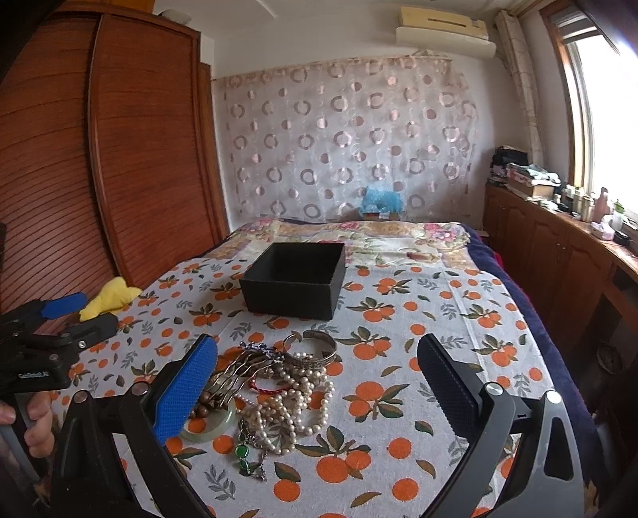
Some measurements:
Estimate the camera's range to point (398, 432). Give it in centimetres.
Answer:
17.3 centimetres
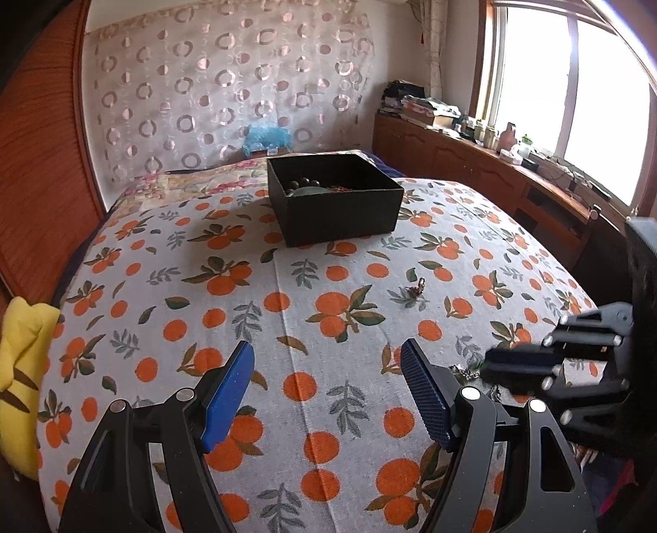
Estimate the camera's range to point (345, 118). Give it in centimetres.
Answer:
184.6 centimetres
